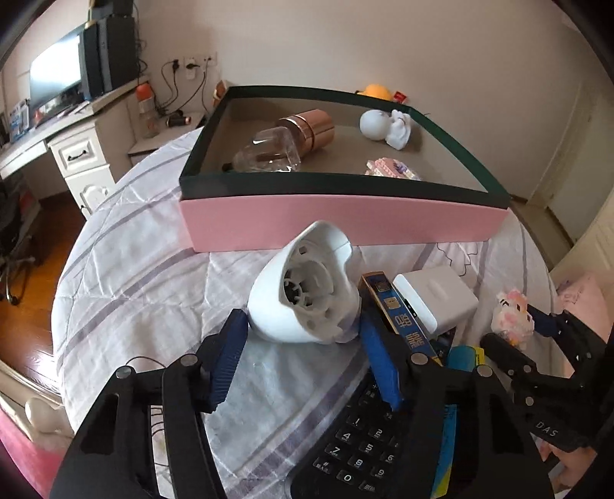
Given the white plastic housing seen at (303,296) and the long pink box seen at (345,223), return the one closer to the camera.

the white plastic housing

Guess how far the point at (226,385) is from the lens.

roughly 8.0 cm

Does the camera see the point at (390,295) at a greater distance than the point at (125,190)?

no

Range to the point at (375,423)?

roughly 8.6 cm

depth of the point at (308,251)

roughly 10.6 cm

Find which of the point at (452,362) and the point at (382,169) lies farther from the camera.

the point at (382,169)

